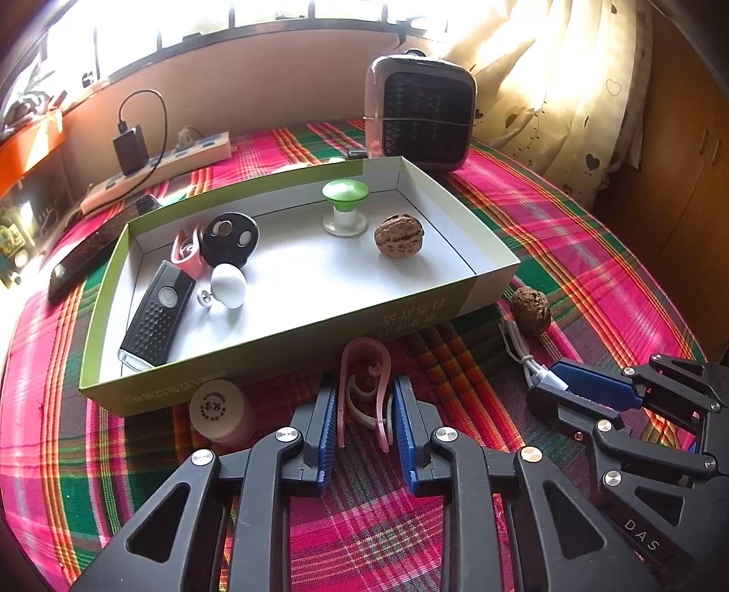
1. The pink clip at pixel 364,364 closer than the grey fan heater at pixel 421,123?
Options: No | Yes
Yes
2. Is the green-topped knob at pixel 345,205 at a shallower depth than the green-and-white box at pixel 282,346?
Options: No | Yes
No
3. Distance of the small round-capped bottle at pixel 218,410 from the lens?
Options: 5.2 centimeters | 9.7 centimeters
9.7 centimeters
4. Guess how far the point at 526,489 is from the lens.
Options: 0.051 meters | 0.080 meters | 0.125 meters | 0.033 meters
0.051 meters
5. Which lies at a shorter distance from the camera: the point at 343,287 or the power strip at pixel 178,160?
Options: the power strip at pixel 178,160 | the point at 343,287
the point at 343,287
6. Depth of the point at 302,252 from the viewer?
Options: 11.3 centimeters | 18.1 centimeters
18.1 centimeters
